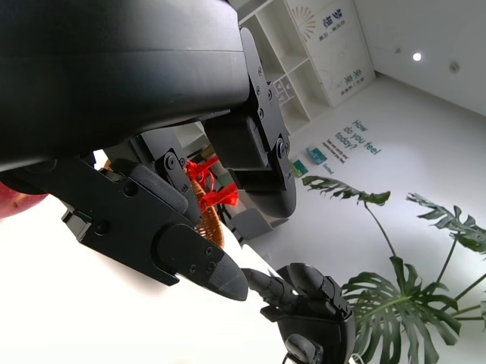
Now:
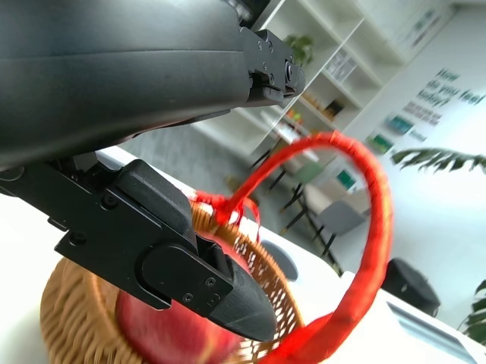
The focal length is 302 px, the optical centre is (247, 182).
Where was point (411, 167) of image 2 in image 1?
[315, 191]
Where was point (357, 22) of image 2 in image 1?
[302, 59]
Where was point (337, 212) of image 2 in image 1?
[250, 218]
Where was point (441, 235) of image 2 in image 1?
[327, 253]
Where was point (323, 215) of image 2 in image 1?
[236, 219]
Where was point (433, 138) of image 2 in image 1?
[338, 173]
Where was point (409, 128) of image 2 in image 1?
[323, 161]
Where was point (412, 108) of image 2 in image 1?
[329, 145]
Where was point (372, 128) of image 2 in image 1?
[294, 153]
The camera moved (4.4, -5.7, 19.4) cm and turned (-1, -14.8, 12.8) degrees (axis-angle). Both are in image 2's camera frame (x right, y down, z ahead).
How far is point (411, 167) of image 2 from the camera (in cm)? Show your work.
Match in image 1: (315, 191)
Lens distortion: small
With the camera's turn undone = (315, 191) rotated by (1, 14.8, -12.8) degrees = (403, 160)
Shift in x = 403 − 411 = -8 px, too small to triangulate
Depth ≈ 283.0 cm
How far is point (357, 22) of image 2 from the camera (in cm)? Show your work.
Match in image 1: (302, 59)
Lens distortion: small
With the camera's turn undone = (302, 59) rotated by (1, 14.8, -12.8) degrees = (356, 25)
Shift in y = 25 − 22 = 3 px, too small to triangulate
Depth ≈ 318.0 cm
